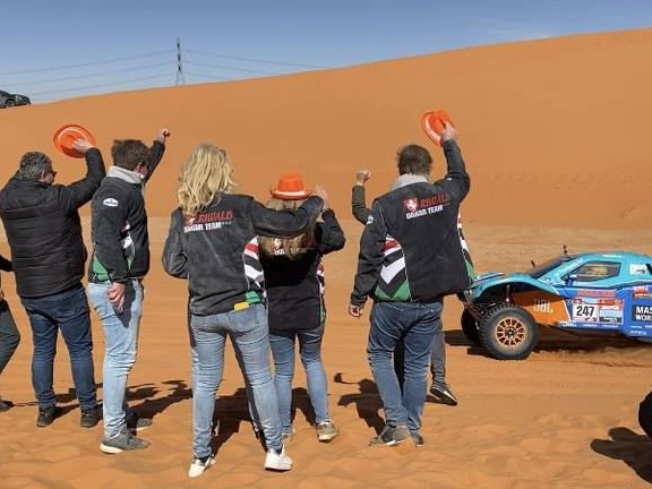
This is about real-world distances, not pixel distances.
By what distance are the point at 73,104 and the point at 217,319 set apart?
43903 millimetres

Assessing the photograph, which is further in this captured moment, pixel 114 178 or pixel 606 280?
pixel 606 280

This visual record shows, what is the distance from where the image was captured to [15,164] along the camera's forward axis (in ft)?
113

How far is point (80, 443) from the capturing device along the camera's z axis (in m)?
5.53

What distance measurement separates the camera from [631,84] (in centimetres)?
3576

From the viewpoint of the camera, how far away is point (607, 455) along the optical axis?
17.4ft

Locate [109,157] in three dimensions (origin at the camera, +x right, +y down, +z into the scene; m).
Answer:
(-9.16, -3.66, 32.50)

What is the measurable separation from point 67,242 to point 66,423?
4.86ft

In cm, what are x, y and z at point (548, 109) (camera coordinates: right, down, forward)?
(996, -606, 3495)

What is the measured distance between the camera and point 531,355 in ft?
32.1

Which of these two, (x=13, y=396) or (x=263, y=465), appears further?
(x=13, y=396)

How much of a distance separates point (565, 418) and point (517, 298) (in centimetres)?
372

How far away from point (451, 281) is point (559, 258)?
213 inches

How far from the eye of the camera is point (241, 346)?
15.6ft

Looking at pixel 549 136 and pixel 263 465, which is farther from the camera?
pixel 549 136

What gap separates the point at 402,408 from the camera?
5464 millimetres

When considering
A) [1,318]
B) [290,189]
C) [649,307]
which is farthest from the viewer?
[649,307]

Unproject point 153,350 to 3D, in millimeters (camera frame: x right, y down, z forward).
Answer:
(-2152, 1319, 9606)

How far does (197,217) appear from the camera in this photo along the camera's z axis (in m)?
4.63

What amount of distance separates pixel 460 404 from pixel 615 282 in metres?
3.64

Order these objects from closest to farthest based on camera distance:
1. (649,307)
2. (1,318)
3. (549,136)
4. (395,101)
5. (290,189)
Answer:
(290,189), (1,318), (649,307), (549,136), (395,101)

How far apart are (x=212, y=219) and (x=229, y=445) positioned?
1921 millimetres

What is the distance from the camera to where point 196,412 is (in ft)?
16.2
